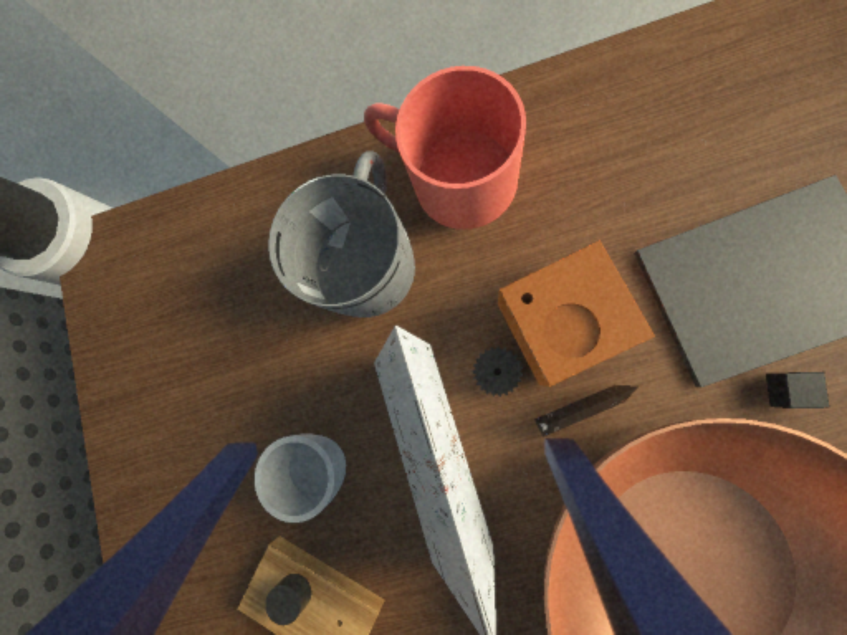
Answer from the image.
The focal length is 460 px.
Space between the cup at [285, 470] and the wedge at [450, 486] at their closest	4.2 cm
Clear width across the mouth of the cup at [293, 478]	4.9 cm
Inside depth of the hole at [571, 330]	0.5 cm
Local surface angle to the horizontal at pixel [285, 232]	90 degrees
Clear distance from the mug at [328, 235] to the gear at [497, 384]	7.4 cm
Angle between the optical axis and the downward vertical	11 degrees
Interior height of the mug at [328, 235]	7.6 cm
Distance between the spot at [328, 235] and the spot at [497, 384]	17.9 cm
